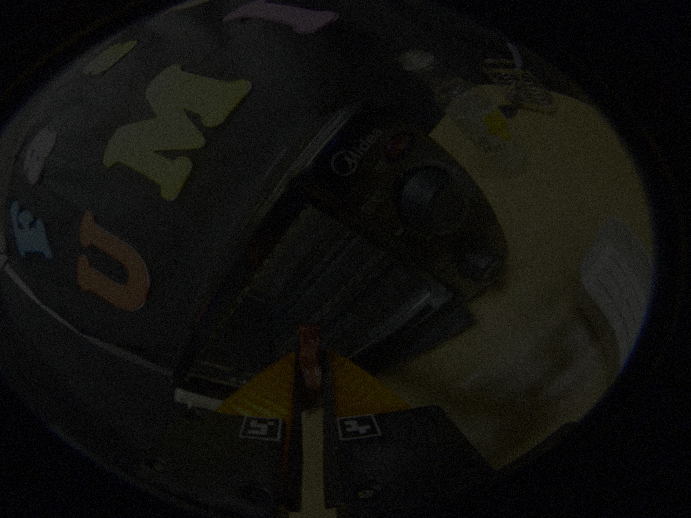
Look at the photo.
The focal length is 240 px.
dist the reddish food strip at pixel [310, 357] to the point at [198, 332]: 8.7 cm
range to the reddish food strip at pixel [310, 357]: 11.3 cm
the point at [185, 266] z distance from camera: 46.2 cm
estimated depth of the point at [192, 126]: 32.4 cm
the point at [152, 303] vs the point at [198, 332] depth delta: 35.2 cm
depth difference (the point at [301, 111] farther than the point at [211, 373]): 17.4 cm
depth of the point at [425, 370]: 18.5 cm
